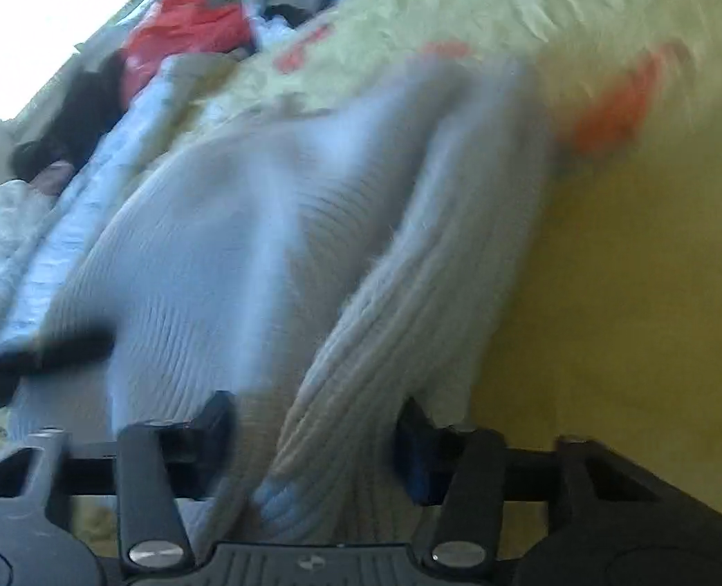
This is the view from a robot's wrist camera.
1. So which is further, the surface at (63,153) or the surface at (589,158)? Answer in JSON.
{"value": "surface at (63,153)"}
2. how far away is the surface at (566,401) from the camera in this shot
(in meters) Answer in JSON.
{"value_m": 0.147}
3. Estimate depth: the surface at (53,12). (in meters) Answer in JSON.
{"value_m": 1.855}
4. The surface at (317,65) and the surface at (53,12): distance? (in meters) Answer in JSON.
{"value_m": 2.226}
5. Where along the depth axis is the surface at (317,65), counting from the camera? (in meters) Answer in JSON.
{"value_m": 0.520}
6. How far off is the surface at (63,153) from the surface at (589,158)? (in meters) Answer in JSON.
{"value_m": 1.191}
